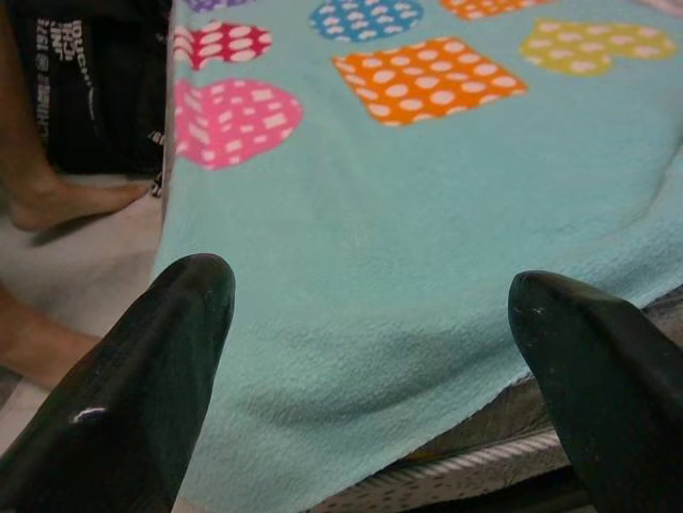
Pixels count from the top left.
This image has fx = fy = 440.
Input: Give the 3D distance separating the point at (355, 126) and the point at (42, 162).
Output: The point at (355, 126) and the point at (42, 162) sit about 71.7 cm from each other.
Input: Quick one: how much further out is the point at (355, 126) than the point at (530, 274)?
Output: From the viewpoint, the point at (355, 126) is farther than the point at (530, 274) by approximately 23.2 cm.
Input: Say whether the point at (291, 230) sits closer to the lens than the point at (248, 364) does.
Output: no
